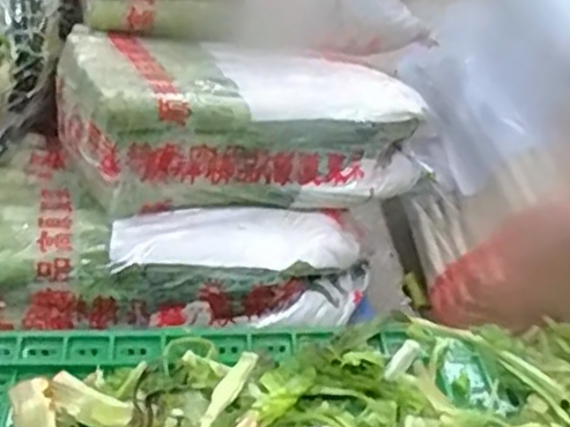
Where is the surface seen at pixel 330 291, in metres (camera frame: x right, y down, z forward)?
(0.056, 0.097, 0.957)

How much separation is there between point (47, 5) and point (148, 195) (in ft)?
1.068

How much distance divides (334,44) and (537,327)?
20.15 inches

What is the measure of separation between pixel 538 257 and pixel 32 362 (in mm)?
759

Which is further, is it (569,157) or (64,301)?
(569,157)

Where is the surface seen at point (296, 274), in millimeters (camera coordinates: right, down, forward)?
(13, 70, 887)

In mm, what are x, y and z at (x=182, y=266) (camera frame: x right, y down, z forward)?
(-113, 58, 843)

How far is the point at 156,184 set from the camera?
0.860 metres

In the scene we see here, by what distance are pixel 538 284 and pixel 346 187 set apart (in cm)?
36.7

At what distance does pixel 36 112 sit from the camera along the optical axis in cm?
99.1

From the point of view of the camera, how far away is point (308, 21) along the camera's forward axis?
3.583 feet

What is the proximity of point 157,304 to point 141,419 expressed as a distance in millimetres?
303

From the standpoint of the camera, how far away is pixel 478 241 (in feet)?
3.757

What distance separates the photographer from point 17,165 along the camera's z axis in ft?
3.290

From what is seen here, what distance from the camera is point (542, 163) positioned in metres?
1.081

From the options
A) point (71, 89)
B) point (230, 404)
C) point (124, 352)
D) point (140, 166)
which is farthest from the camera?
point (71, 89)

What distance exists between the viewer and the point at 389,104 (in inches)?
37.94

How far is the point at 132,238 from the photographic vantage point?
2.807 feet

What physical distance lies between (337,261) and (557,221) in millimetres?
359

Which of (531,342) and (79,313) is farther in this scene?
(531,342)

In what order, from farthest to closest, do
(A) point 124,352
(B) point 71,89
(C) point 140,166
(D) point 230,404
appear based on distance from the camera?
(B) point 71,89 > (C) point 140,166 > (A) point 124,352 > (D) point 230,404

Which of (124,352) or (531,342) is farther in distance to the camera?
(531,342)

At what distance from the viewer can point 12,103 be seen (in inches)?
37.42
